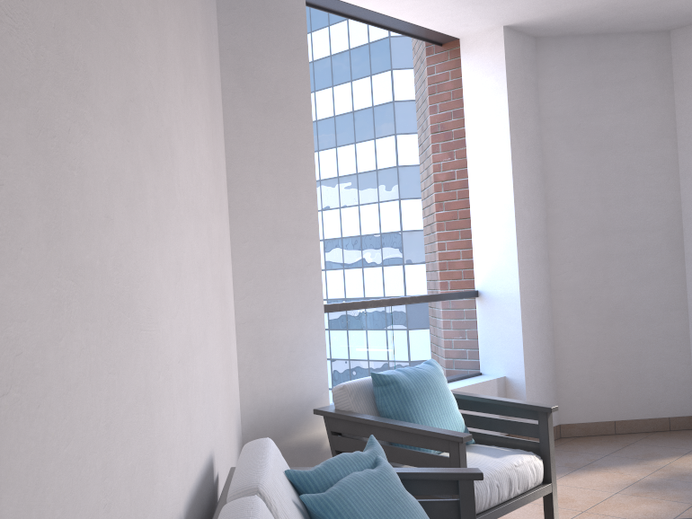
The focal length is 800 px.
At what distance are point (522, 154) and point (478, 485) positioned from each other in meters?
2.95

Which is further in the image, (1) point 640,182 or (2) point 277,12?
(1) point 640,182

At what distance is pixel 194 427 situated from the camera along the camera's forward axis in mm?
2063

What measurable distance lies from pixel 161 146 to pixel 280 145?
2062 millimetres

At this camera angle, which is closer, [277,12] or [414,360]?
[277,12]

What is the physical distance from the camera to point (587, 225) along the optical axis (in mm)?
5831

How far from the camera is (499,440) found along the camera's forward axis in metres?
3.89

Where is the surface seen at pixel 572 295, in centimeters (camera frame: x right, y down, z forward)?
(164, 26, 581)

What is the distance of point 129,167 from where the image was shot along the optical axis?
4.72 ft

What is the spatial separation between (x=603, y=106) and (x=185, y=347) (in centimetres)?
468

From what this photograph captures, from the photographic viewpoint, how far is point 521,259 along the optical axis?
18.1 feet

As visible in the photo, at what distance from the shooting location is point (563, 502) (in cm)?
420

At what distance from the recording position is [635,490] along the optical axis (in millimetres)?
4348

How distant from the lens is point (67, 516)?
3.08 feet

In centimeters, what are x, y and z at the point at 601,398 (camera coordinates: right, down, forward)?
(184, 100, 580)

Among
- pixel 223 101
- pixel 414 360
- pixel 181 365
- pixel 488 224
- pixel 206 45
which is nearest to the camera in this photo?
pixel 181 365

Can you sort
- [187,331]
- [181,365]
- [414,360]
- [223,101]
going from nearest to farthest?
[181,365] < [187,331] < [223,101] < [414,360]

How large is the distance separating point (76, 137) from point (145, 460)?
0.62 metres

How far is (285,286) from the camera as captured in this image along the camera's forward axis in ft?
12.5

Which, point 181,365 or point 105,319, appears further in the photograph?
point 181,365

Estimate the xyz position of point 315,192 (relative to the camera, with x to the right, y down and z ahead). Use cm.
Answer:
(-15, -34, 401)

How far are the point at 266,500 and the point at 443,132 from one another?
435 cm

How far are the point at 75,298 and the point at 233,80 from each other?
2.76 meters
